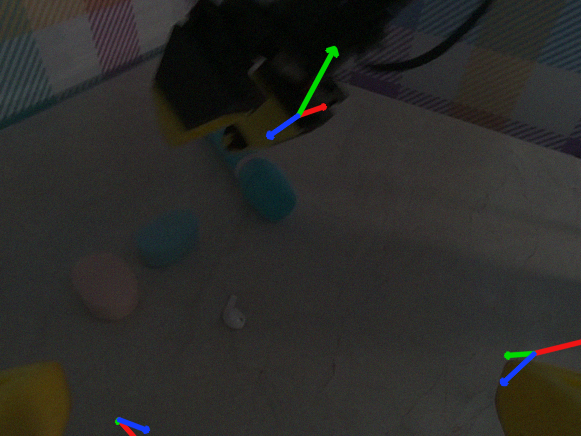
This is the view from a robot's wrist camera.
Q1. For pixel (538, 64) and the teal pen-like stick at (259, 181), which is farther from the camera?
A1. Pixel (538, 64) lies farther out.

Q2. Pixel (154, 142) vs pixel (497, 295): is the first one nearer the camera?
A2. no

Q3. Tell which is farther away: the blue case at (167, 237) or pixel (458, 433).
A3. The blue case at (167, 237) is the farther one.

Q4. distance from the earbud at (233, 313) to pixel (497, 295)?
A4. Roughly 236 millimetres.

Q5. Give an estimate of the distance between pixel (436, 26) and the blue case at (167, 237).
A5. I get 524 millimetres.

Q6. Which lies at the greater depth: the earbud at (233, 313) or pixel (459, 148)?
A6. I think pixel (459, 148).

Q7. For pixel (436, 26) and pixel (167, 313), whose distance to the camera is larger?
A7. Pixel (436, 26) is further.

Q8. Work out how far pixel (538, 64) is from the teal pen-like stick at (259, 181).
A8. About 464 millimetres apart.

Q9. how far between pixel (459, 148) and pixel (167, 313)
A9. Looks like 424 millimetres.

